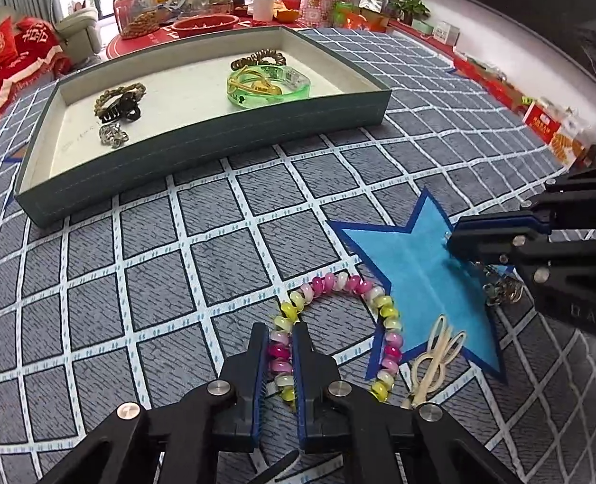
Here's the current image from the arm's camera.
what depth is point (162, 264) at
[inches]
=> Estimated at 5.6 in.
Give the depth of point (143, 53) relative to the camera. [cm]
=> Its depth is about 25.2 cm.
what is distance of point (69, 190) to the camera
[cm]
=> Roughly 14.0 cm.
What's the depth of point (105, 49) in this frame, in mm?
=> Depth: 1782 mm.
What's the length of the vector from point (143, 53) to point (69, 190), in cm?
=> Around 22.1 cm, point to point.
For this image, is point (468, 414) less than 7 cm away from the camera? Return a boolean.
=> false
